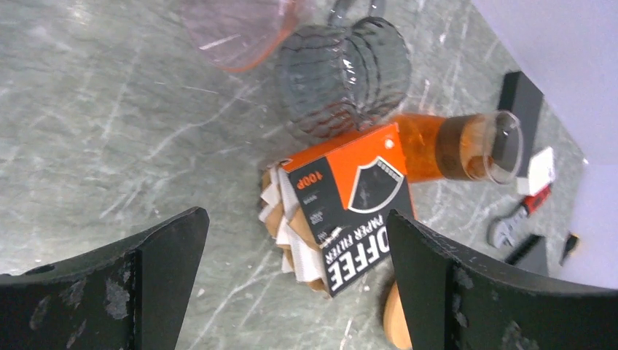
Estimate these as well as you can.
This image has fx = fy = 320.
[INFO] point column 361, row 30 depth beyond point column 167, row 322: 13.2 cm
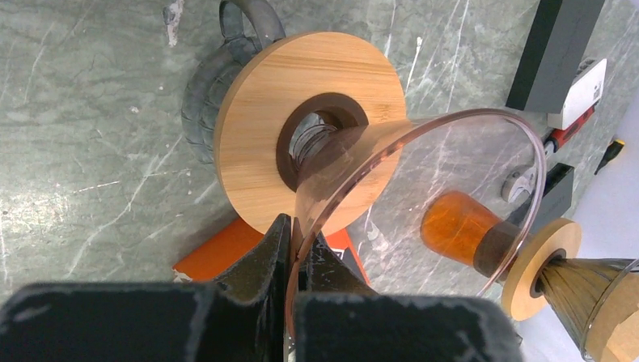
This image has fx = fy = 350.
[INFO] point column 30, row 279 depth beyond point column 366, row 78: 4.7 cm
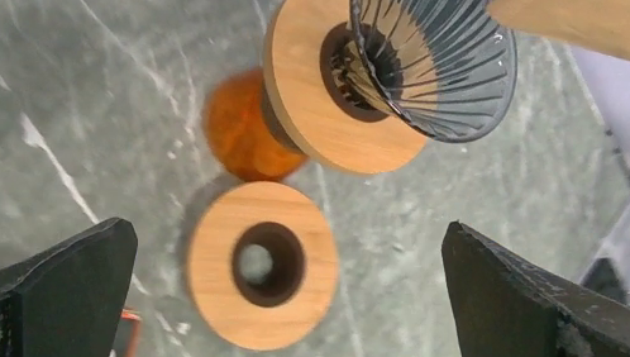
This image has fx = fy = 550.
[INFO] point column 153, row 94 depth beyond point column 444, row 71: 8.1 cm
